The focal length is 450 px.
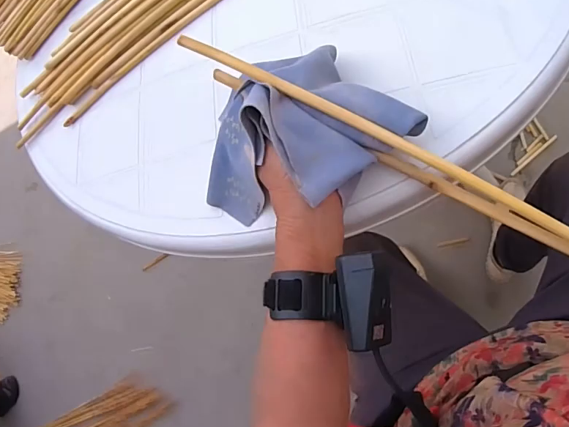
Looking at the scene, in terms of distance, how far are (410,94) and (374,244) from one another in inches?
11.82

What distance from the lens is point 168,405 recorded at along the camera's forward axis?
1.201m

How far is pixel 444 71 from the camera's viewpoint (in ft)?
1.256

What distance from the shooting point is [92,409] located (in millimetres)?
1302

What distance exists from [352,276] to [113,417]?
1281 mm

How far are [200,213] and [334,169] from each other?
0.536 feet

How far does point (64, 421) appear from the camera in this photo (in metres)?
1.374

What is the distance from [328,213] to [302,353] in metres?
0.108

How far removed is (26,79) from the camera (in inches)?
25.14

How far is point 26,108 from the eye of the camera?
583 millimetres

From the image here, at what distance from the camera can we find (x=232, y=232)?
1.409ft

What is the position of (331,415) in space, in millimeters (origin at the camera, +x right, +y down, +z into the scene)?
(31, 147, 304)

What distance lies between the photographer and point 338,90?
1.143 feet

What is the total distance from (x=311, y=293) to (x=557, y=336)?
25.5 centimetres

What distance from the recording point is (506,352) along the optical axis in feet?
1.247

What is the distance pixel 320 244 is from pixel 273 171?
0.066 metres

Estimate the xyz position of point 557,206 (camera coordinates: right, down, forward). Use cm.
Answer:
(38.4, -0.8, 55.3)

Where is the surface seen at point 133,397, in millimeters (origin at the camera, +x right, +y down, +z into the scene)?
(-471, 555, 1244)
